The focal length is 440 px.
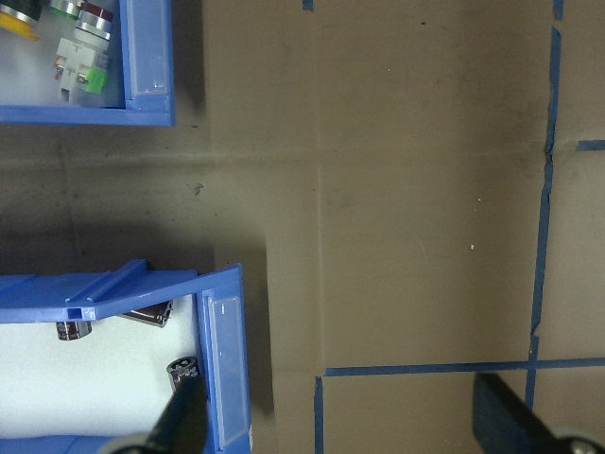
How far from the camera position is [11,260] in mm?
457

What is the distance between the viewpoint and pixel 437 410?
1.631 ft

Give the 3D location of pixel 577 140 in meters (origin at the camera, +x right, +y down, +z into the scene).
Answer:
(0.274, -0.087, 0.441)

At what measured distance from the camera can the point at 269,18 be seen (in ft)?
1.363

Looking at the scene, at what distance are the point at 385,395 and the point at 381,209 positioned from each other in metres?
0.213

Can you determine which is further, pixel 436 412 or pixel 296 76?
pixel 436 412

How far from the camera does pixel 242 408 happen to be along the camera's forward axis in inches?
15.35

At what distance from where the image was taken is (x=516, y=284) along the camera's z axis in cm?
47.0

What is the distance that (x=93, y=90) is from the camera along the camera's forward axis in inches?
14.63

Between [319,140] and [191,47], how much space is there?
0.495 feet

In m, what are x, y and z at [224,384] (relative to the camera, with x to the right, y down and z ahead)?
(-0.071, 0.138, 0.381)

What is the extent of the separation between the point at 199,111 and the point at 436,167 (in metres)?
0.243

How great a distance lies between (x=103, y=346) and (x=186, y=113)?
0.256 m

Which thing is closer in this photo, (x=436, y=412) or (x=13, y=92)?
(x=13, y=92)

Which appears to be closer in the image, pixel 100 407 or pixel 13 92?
pixel 13 92

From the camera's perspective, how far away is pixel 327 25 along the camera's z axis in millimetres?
417

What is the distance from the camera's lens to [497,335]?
1.577ft

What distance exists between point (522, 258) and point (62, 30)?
498 millimetres

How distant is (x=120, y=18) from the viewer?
0.355 metres

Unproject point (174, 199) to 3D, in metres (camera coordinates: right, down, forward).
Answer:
(-0.135, -0.028, 0.447)

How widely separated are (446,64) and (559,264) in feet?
0.794
